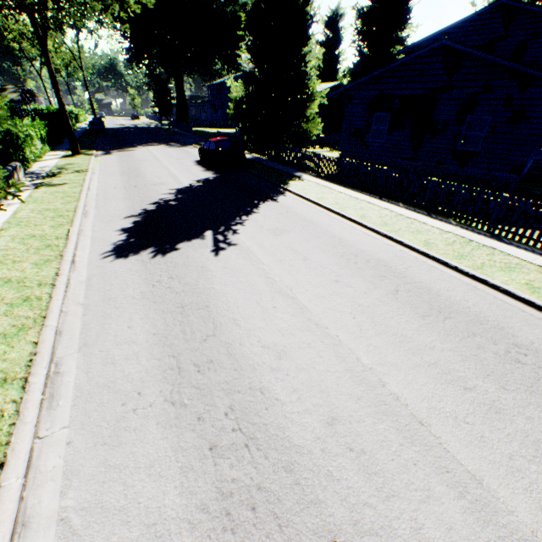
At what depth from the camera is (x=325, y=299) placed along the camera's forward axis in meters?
5.79

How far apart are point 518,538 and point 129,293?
661cm

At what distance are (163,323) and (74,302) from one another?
2.06 metres

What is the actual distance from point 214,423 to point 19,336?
3716 mm

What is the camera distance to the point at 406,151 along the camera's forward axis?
642 inches

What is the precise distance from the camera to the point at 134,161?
19.8 m

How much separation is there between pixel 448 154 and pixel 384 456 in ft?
55.4

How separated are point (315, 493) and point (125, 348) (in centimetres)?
347

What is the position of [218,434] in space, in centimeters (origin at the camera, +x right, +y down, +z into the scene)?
(-65, 201, 333)

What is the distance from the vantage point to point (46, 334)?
4543 mm

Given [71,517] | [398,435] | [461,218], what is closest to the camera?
[71,517]

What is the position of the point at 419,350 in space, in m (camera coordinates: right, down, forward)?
(2.52, 1.34, 4.60)

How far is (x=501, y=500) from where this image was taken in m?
2.82

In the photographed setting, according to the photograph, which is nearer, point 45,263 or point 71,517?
point 71,517

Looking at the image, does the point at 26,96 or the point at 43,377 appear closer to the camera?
the point at 43,377

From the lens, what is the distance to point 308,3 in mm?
15750

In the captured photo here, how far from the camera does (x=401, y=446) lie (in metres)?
3.26

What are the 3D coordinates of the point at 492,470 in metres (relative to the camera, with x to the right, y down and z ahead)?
(2.50, 2.26, 3.06)

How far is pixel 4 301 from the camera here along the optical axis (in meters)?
5.27

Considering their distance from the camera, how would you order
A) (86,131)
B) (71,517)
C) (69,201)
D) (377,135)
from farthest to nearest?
(86,131)
(377,135)
(69,201)
(71,517)

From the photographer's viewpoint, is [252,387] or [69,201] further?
[69,201]

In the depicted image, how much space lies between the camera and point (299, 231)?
9.02 meters

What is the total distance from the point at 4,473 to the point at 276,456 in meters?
2.86
